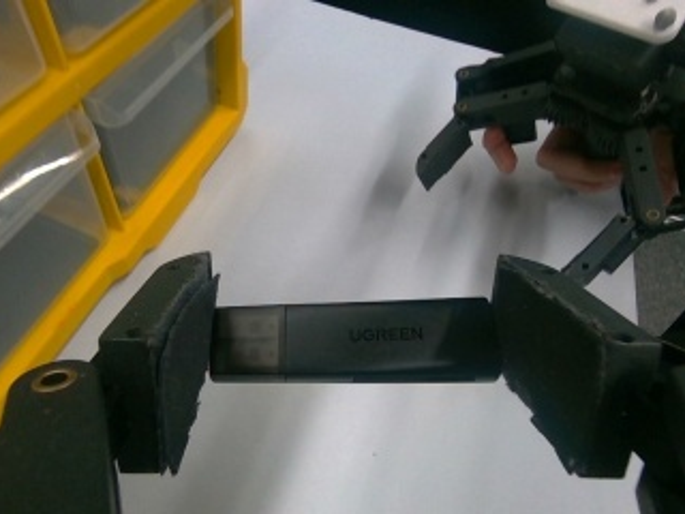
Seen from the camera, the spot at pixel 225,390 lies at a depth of 0.229 meters.
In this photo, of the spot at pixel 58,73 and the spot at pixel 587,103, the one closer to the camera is the spot at pixel 58,73.
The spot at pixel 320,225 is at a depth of 0.299 meters.
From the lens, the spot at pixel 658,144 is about 0.238 meters away.
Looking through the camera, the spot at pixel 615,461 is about 0.069 meters away.
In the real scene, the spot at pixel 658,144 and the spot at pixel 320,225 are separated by 0.184 meters, point to point.
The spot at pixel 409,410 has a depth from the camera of 0.240 meters.
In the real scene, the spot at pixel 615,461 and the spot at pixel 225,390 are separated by 0.191 meters, point to point.
